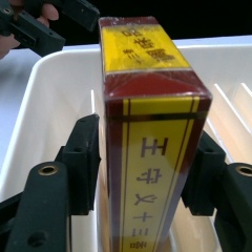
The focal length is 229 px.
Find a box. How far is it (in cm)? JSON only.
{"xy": [149, 105], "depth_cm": 5.1}
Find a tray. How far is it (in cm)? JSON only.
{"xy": [49, 89], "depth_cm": 16.9}
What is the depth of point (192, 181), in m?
0.080
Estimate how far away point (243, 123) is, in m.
0.159
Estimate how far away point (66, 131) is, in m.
0.199
